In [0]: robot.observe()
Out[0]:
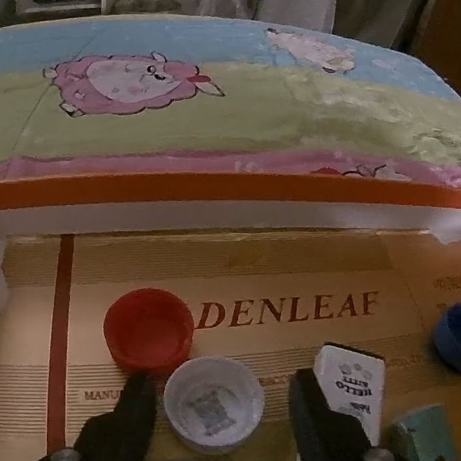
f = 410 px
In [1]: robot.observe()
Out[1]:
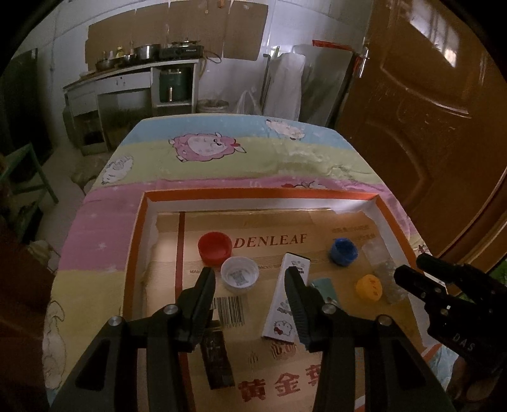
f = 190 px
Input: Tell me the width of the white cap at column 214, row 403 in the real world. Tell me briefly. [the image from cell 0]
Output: Something like 3.0 centimetres.
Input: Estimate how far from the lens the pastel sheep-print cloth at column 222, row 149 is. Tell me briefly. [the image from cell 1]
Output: Somewhere near 30.4 centimetres.
